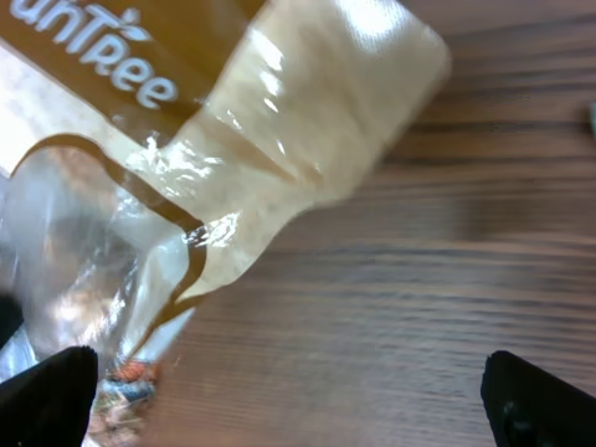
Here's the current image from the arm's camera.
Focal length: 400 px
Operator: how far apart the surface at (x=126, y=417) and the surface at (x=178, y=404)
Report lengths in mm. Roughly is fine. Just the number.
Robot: 35
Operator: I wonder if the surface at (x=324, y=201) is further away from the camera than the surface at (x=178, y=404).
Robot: no
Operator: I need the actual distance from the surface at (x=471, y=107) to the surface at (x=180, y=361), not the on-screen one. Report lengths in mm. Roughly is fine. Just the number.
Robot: 146
